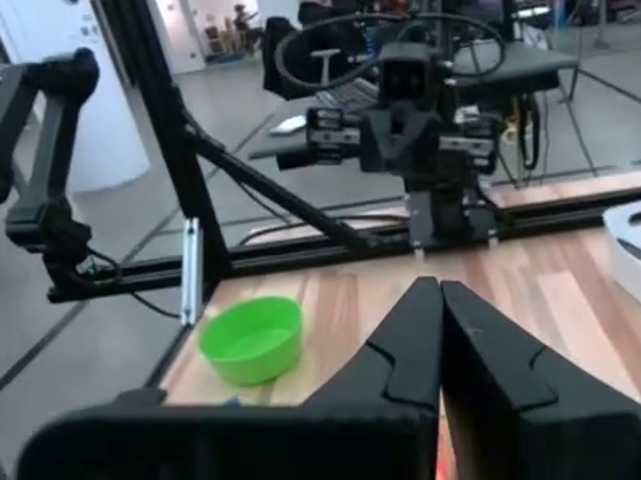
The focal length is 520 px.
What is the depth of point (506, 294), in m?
0.646
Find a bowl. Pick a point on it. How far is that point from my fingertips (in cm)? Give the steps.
Where the fingertips would meet: pixel (443, 303), depth: about 10.9 cm
Bowl: pixel (251, 339), depth: about 62.8 cm
Ahead = object depth - fingertip depth = 62.8 - 10.9 = 51.9 cm
Right of the fingertips: about -18.1 cm
Down from the fingertips: about 13.1 cm
Straight-line distance = sqrt(ahead^2 + right^2 + down^2) = sqrt(51.9^2 + (-18.1)^2 + 13.1^2) = 56.5 cm
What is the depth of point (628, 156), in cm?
325.6
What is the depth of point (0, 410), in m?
1.988
